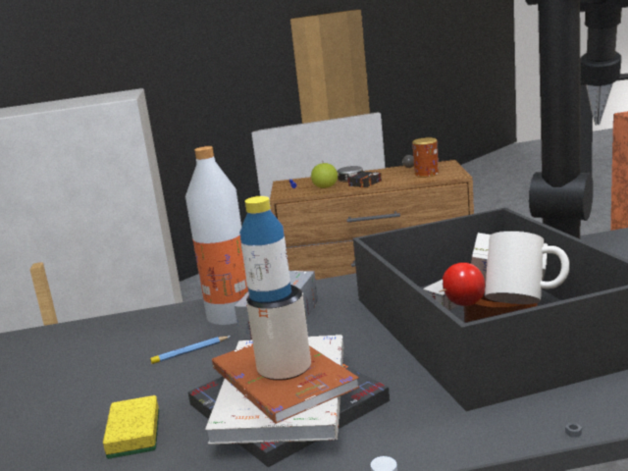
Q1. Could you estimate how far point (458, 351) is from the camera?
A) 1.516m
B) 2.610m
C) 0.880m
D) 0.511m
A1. C

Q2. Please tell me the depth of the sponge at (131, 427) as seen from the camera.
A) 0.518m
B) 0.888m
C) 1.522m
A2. B

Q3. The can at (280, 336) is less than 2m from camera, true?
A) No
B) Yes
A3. B

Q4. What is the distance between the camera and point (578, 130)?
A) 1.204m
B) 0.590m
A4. A

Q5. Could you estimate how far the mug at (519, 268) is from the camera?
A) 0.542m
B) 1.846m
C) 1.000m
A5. C

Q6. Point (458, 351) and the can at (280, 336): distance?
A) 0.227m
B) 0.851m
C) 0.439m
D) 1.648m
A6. A

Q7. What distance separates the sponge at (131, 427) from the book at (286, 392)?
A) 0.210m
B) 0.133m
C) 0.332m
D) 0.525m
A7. A

